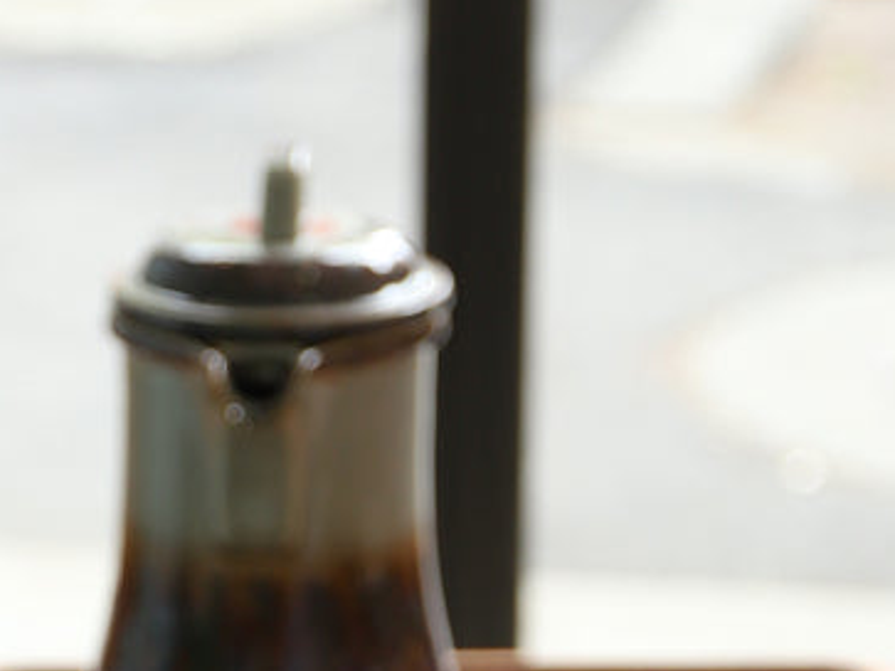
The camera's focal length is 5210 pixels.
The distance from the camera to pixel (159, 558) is 1.70 m.
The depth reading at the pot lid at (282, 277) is 1.70 m.
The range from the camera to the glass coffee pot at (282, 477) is 1.69 m.
